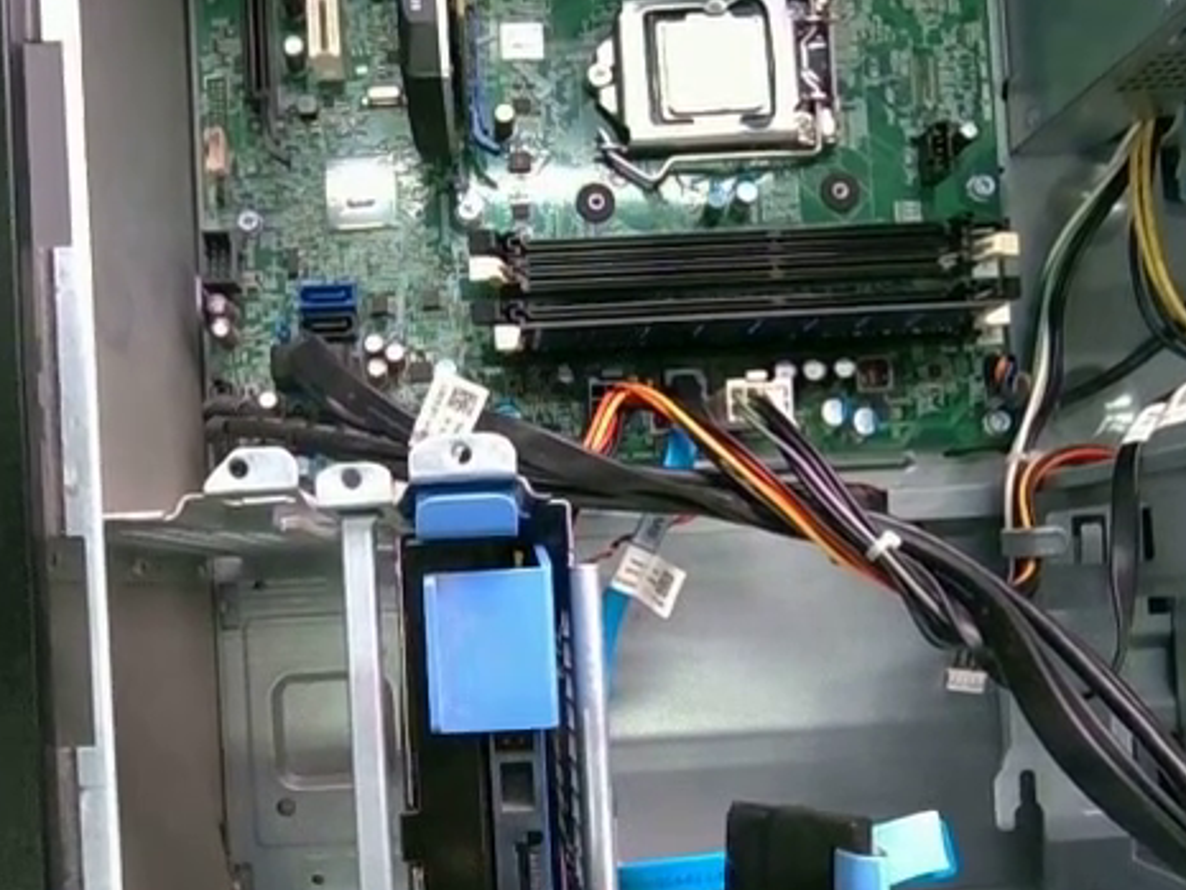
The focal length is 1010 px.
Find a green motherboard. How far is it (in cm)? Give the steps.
Pixel: (317, 177)
Edges: (202, 206), (998, 206)
Size in the image = 998 - 202 = 796 px
Actual size ≈ 24.3 cm
Distance = focal length · actual size / size in the image = 1010 · 24.3 / 796 = 30.8 cm
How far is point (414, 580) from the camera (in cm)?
16.7
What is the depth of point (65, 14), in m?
0.155
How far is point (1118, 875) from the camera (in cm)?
27.6
